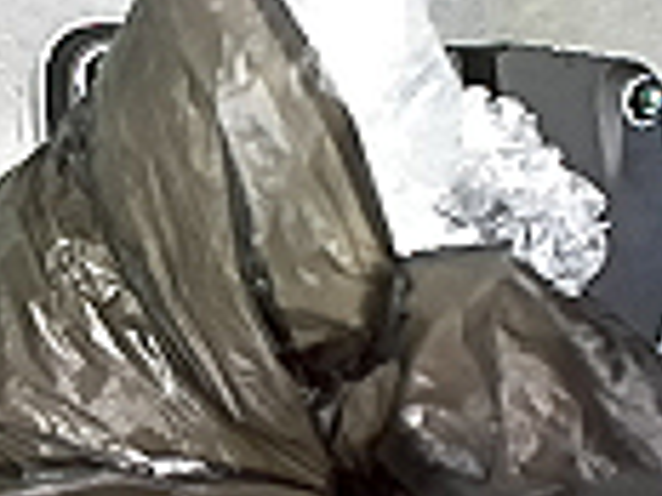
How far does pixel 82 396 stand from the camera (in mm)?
123

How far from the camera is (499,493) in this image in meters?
0.105

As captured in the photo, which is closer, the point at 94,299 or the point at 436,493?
the point at 436,493

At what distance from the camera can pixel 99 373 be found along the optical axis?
12.5 cm

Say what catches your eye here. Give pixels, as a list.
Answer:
- translucent brown trash bag [162, 253]

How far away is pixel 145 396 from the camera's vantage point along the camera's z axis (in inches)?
4.89

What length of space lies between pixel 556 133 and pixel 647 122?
118 millimetres

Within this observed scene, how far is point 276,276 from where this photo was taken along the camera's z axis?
124mm

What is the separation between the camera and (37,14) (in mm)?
619

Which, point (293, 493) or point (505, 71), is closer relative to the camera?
point (293, 493)

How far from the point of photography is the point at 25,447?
0.121 meters

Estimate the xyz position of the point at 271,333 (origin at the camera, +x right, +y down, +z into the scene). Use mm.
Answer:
(-15, 21, 125)

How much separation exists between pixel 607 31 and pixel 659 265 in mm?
574

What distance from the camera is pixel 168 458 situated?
0.400 feet

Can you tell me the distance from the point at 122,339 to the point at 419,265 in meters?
0.077

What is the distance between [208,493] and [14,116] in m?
0.662

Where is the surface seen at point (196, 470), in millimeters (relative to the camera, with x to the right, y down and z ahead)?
(-32, 54, 122)

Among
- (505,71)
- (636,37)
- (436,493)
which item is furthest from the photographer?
(636,37)
